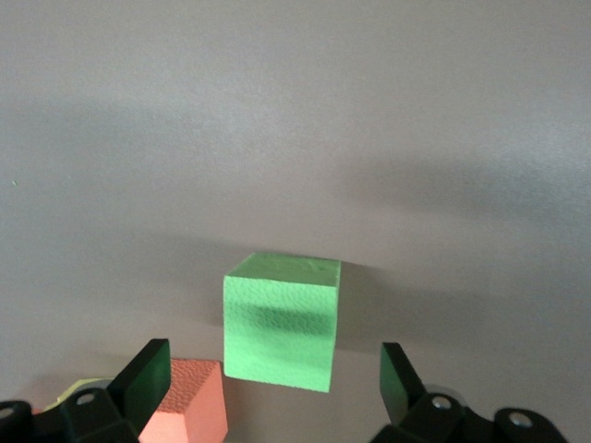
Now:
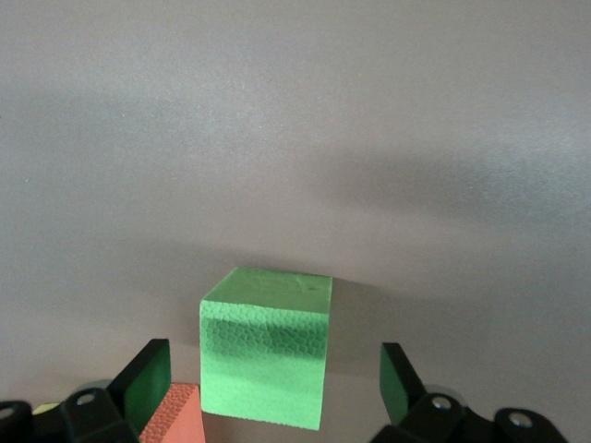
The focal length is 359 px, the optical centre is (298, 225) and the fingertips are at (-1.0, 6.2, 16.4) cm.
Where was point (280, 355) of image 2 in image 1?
[293, 324]
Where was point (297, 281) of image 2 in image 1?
[309, 264]
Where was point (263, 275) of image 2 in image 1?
[278, 258]
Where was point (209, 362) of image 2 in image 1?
[231, 331]
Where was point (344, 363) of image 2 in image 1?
[351, 337]
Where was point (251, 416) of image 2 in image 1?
[268, 380]
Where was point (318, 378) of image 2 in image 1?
[327, 345]
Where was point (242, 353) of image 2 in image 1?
[260, 322]
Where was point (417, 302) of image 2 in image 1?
[419, 283]
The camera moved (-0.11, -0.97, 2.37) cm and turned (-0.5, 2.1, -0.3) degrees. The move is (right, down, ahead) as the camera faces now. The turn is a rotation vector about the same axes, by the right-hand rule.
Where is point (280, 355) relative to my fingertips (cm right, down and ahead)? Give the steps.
Match in image 1: (293, 324)
Lens distortion: small
Without the rotation = (293, 324) rotated by (0.5, -2.1, 0.3) degrees = (279, 321)
Disparity in y = 321 - 355 = -34 px
Pixels from centre = 321 - 225 = 96 px
Depth = (focal length · move down - pixels from centre · move ahead) / disparity = (359 · (-0.97) - 96 · 2.37) / (-34) = (-348.23 - 227.52) / (-34) = -575.75 / (-34) = 16.9 cm
Right of the camera = (x - centre x) · depth / focal length = (280 - 298) · 16.9 / 359 = -0.8 cm
Down from the camera = (y - centre y) · depth / focal length = (355 - 225) · 16.9 / 359 = 6.1 cm
From the fingertips = (right, down, depth) - fingertips = (-0.8, 6.1, 16.9) - (-1.0, 6.2, 16.4) = (0.2, -0.1, 0.5) cm
Would the fingertips close on that exact spot? yes
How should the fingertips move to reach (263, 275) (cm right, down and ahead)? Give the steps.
Match in image 1: (278, 258)
Lens distortion: small
Without the rotation = (278, 258) rotated by (0.5, -2.1, 0.3) degrees = (265, 255)
Disparity in y = 255 - 275 = -20 px
Pixels from centre = 255 - 225 = 30 px
Depth = (focal length · move down - pixels from centre · move ahead) / disparity = (359 · (-0.97) - 30 · 2.37) / (-20) = (-348.23 - 71.1) / (-20) = -419.33 / (-20) = 21.0 cm
Right of the camera = (x - centre x) · depth / focal length = (263 - 298) · 21.0 / 359 = -2.0 cm
Down from the camera = (y - centre y) · depth / focal length = (275 - 225) · 21.0 / 359 = 2.9 cm
From the fingertips = (right, down, depth) - fingertips = (-2.0, 2.9, 21.0) - (-1.0, 6.2, 16.4) = (-1.0, -3.3, 4.6) cm
Would the fingertips close on that exact spot? no
